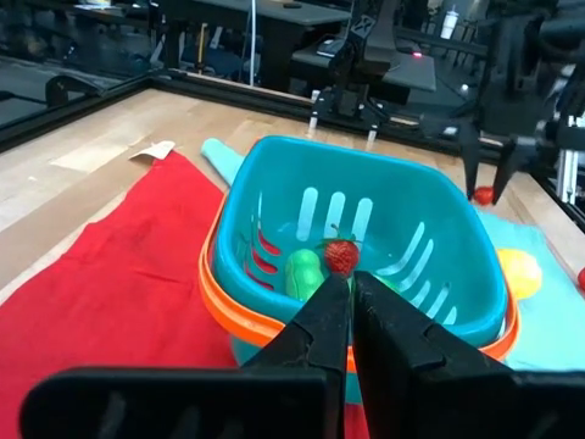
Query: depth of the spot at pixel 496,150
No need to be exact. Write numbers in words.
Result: six hundred ninety-nine millimetres
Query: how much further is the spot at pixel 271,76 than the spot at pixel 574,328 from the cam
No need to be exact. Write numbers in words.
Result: six hundred seventy-five millimetres
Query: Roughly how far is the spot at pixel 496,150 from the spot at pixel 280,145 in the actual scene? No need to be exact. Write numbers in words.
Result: five hundred twenty-seven millimetres
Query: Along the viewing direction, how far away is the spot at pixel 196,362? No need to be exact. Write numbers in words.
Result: two hundred forty-one millimetres
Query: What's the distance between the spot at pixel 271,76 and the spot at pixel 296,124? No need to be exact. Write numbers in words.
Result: three hundred eighty-eight millimetres
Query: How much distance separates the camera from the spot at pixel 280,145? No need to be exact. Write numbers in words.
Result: three hundred thirty-eight millimetres
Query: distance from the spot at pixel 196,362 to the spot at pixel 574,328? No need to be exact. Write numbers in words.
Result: three hundred twenty millimetres
